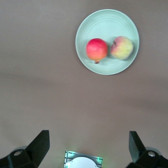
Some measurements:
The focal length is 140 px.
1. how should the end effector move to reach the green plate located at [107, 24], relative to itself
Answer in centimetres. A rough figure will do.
4 to the right, 24 up, 35 forward
